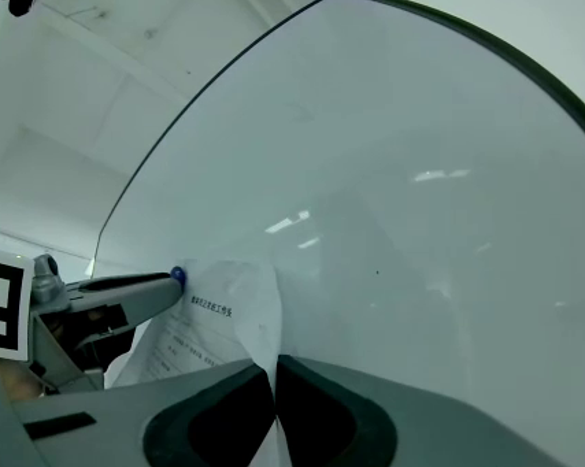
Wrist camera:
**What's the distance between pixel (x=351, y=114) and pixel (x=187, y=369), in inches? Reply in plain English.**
Measured point to point, pixel (x=351, y=114) and pixel (x=187, y=369) are 9.5 in apart.

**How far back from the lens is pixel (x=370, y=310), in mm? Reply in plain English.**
The camera sees pixel (x=370, y=310) at a depth of 96 mm.

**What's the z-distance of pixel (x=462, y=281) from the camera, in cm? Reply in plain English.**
Pixel (x=462, y=281) has a depth from the camera of 7.8 cm.

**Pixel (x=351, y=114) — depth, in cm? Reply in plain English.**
The z-distance from the camera to pixel (x=351, y=114) is 14.9 cm.

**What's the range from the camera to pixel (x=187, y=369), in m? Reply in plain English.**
The camera sees pixel (x=187, y=369) at a depth of 0.135 m.

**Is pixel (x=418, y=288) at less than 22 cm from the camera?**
Yes.

